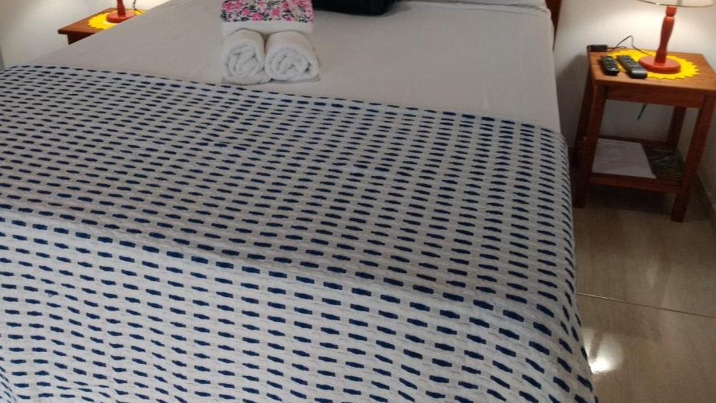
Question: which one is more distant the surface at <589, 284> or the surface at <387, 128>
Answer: The surface at <589, 284>, I'd say.

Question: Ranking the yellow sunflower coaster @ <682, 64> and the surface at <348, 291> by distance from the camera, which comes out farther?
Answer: The yellow sunflower coaster @ <682, 64> is more distant.

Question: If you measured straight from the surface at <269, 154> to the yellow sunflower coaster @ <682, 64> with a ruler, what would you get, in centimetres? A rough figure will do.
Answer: Around 168 cm, point to point.

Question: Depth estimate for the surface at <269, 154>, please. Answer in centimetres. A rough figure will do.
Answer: Its depth is about 218 cm.

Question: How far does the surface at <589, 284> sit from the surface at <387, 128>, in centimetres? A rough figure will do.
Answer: Straight line: 99 cm.

